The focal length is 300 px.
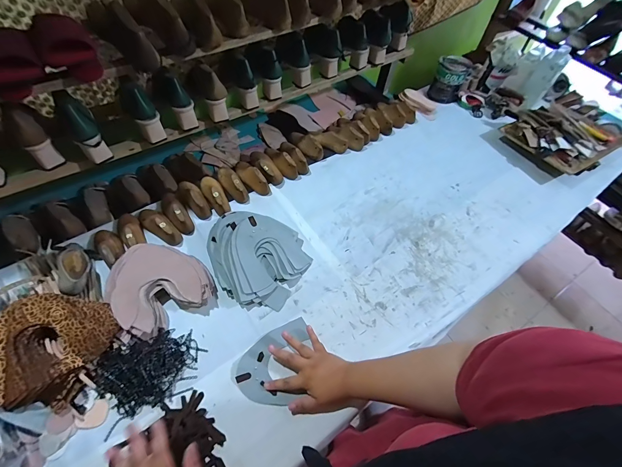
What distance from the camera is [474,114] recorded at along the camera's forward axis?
3.744 ft

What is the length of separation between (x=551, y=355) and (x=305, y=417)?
435 millimetres

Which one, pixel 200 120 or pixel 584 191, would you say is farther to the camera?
pixel 584 191

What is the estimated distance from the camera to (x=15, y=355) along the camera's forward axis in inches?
20.13

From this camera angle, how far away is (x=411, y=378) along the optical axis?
19.19 inches

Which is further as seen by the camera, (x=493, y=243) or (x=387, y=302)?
(x=493, y=243)

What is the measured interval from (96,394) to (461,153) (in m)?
1.16

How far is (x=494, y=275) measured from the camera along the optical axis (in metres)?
0.74

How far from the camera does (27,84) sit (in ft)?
1.80

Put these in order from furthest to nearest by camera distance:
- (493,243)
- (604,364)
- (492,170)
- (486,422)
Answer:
(492,170) → (493,243) → (486,422) → (604,364)

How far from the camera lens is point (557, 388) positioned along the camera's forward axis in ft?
0.80

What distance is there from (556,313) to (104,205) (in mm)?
2049

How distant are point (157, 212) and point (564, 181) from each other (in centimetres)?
125.8

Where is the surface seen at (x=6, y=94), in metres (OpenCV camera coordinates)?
(-0.547, -0.249, 0.538)

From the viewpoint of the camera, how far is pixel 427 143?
1029mm

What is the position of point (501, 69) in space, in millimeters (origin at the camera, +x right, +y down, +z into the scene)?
(714, -615, 1119)

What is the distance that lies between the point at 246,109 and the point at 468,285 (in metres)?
0.77

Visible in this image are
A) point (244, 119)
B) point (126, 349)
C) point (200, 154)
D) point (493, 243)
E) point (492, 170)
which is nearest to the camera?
point (126, 349)

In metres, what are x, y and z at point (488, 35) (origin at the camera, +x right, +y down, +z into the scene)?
(0.897, -1.000, 1.513)

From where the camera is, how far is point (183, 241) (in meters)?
0.76

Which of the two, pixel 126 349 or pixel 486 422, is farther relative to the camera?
pixel 126 349

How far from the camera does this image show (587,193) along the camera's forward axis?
3.475 ft

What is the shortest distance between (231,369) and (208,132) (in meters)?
0.91
